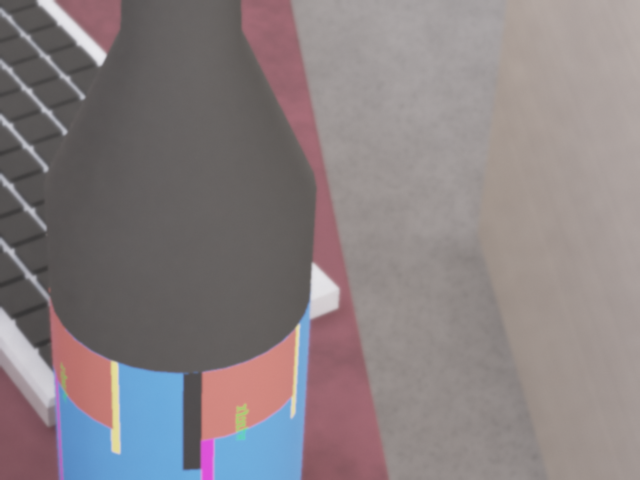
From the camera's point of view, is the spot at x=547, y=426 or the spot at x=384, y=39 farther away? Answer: The spot at x=384, y=39
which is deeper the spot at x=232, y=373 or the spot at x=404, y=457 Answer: The spot at x=404, y=457
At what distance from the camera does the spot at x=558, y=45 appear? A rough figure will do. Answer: About 1.6 m
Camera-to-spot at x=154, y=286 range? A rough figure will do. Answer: About 0.5 m
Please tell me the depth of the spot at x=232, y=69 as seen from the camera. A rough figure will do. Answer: About 0.5 m
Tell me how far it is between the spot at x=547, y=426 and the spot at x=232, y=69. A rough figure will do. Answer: About 1.3 m
